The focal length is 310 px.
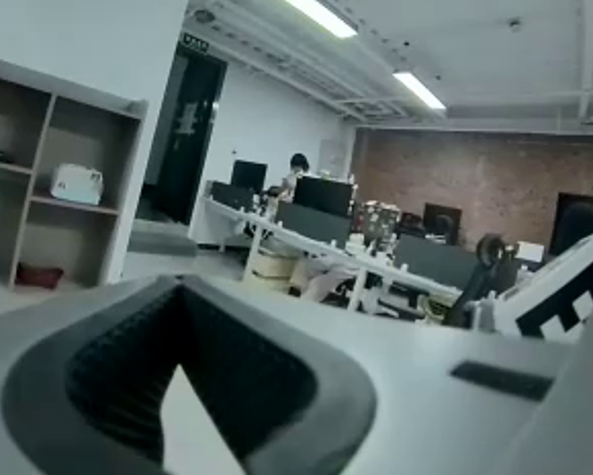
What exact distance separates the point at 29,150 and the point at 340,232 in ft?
7.631

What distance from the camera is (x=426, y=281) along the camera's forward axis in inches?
83.96

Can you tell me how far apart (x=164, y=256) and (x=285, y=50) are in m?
2.801

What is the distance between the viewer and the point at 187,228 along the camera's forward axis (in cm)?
387.5

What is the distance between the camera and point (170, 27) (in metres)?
0.759

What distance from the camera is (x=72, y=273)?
2.595ft

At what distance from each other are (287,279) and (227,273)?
2.352ft

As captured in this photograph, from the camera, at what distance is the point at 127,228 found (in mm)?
889

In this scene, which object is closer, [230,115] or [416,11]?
[416,11]

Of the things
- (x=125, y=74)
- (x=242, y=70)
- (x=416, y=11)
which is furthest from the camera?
(x=242, y=70)

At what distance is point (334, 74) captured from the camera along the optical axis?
12.153 feet

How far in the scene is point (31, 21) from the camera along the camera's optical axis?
44.7 cm

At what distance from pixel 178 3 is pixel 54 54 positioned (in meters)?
0.461

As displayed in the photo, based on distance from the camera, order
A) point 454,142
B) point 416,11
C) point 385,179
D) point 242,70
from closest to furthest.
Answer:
point 416,11 < point 242,70 < point 454,142 < point 385,179

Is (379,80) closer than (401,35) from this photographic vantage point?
No

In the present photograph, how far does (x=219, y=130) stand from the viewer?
12.427ft

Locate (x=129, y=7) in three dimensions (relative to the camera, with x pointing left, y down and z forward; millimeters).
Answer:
(453, -668, 634)

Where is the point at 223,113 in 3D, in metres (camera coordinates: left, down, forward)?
(0.889, -1.601, 3.764)

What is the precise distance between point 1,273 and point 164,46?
0.866 meters

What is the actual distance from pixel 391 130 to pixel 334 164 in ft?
3.770

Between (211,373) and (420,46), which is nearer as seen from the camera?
(211,373)

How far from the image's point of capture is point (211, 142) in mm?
3753

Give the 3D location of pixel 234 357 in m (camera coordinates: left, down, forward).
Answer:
(0.017, 0.036, 0.095)
